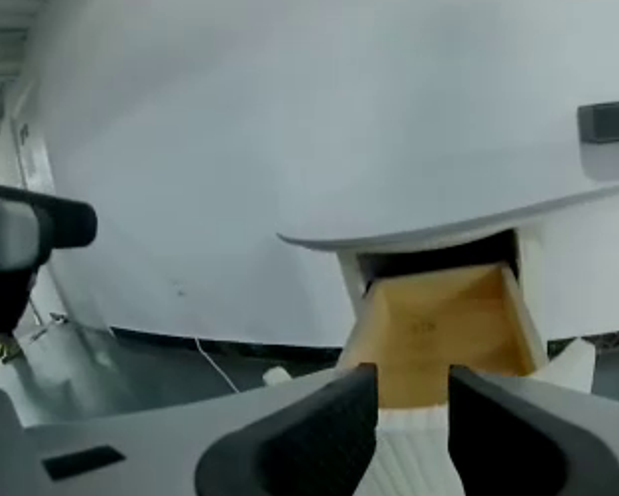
How far from the surface at <424, 323> is the surface at <542, 126>?
Close to 24.4 in.

Give me the range from the camera to the surface at <424, 323>.
Looks like 19.4 in.

The surface at <606, 188> is how far from the surface at <570, 118>?
I get 22.5 in.

Where along the depth axis is the surface at <267, 108>, counting from the camera?
It's about 38.6 in away.

Verify: the surface at <542, 126> has smaller depth from the camera than the surface at <345, 158>.
Yes.

Give me the depth of the surface at <570, 118>.
21.3 in, roughly.

Of the surface at <217, 106> and the surface at <606, 188>, which one is farther from the camera?
The surface at <217, 106> is farther.

Find the distance between the surface at <217, 106> and the surface at <267, 108>.
It comes to 9.1 in.

